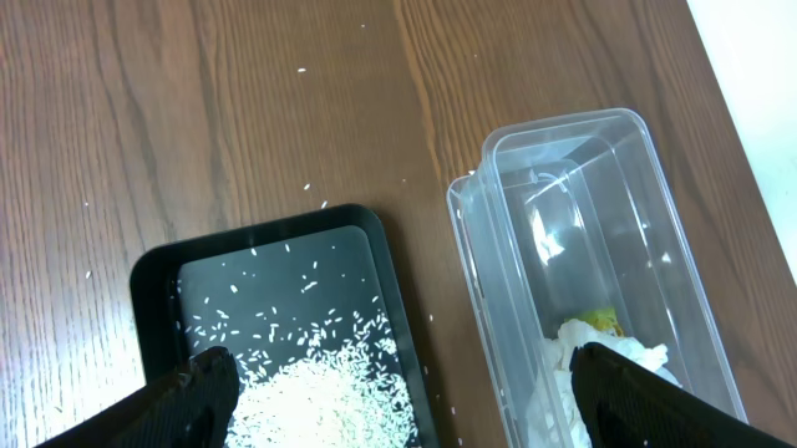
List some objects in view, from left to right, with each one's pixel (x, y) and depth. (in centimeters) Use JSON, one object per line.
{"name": "black tray", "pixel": [260, 286], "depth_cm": 33.2}
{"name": "clear plastic container", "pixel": [559, 219], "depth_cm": 38.6}

